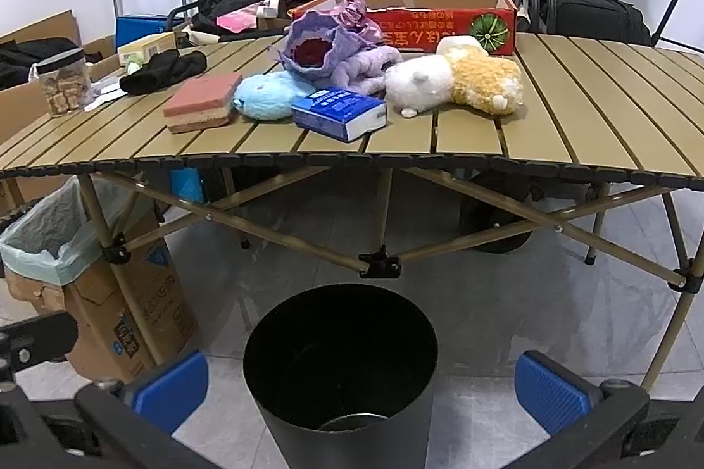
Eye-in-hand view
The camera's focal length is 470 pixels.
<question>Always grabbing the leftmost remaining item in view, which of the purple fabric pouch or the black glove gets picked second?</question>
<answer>the purple fabric pouch</answer>
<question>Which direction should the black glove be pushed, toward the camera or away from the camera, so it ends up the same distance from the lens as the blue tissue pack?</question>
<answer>toward the camera</answer>
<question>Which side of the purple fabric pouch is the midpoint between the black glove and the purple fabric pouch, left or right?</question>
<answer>left</answer>
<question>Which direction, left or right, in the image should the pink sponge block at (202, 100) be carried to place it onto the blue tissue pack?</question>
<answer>right</answer>
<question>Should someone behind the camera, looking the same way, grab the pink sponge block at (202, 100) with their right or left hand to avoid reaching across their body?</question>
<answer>left</answer>
